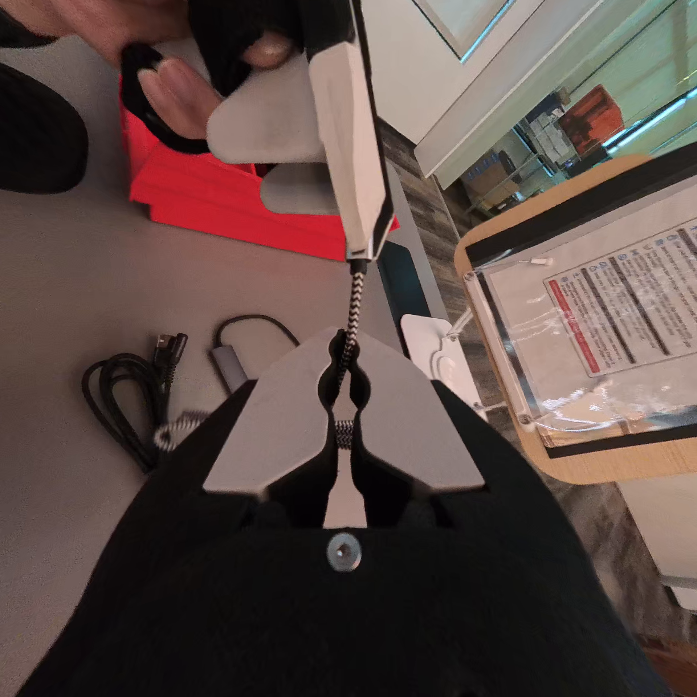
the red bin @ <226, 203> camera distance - 29 cm
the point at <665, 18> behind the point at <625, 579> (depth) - 39 cm
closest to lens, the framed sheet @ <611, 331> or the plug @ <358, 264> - The plug
